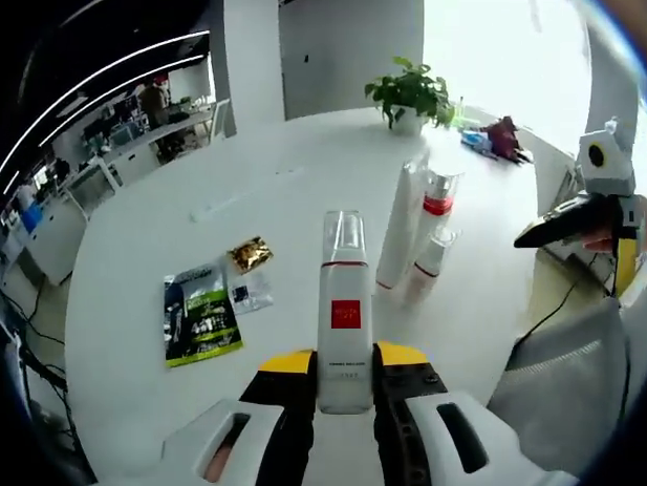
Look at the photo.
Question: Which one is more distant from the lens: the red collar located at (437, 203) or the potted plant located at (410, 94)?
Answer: That's the potted plant.

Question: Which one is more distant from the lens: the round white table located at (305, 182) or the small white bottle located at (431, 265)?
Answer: That's the round white table.

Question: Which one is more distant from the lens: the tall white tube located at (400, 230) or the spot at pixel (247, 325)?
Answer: That's the spot at pixel (247, 325).

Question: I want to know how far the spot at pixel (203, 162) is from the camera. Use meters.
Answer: Looks like 0.685 m.

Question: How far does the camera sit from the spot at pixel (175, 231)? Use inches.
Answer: Roughly 15.8 in from the viewpoint.

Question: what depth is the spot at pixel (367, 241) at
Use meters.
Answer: Around 0.355 m.

